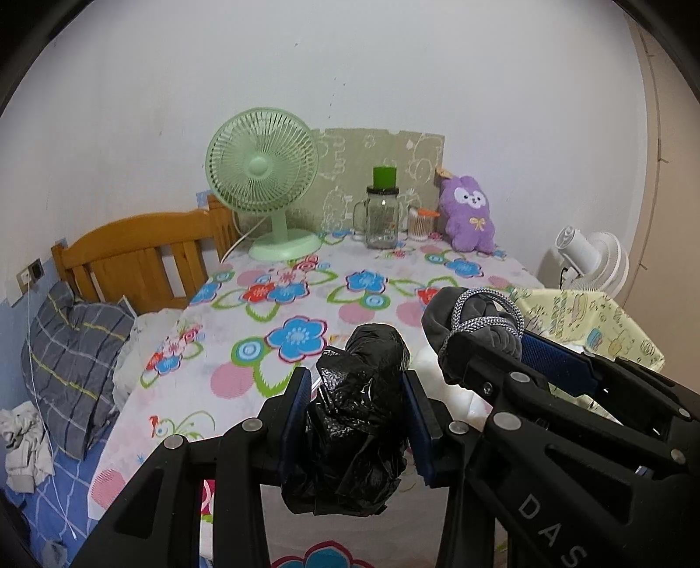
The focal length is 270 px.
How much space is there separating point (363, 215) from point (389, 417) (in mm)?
653

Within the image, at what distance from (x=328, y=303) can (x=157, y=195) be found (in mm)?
659

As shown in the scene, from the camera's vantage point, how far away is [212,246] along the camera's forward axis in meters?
0.700

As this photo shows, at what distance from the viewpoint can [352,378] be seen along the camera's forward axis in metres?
0.089

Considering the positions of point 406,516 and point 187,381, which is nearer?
point 406,516

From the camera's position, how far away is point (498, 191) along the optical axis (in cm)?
66.3

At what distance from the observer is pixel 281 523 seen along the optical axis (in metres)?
0.155

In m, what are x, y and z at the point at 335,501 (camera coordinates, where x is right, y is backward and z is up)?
(-0.006, -0.074, -0.067)

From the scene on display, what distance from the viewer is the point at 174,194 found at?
1.985 ft

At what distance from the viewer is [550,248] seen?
2.510ft

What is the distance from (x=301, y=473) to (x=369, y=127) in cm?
70.6

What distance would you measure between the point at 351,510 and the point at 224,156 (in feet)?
1.701

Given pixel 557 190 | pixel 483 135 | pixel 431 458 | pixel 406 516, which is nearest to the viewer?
pixel 431 458

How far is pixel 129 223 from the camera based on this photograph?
1.957 ft

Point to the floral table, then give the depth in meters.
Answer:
(271, 306), 0.414 meters

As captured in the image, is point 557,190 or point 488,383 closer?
point 488,383

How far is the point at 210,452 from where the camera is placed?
0.062 m

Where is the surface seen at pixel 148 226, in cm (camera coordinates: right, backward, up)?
(-61.5, -61.3, 23.9)
